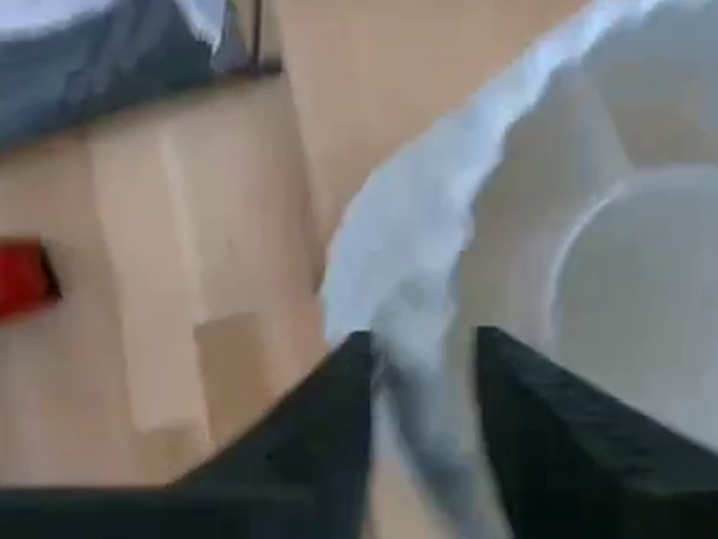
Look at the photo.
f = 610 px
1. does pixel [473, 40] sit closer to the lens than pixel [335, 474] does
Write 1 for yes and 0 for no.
0
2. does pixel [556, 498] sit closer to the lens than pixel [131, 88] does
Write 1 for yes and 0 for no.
1
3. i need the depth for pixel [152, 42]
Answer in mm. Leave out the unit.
311
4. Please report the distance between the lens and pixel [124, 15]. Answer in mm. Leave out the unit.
308
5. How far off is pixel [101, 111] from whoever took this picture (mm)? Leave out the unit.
309
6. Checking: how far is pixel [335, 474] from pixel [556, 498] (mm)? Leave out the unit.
27
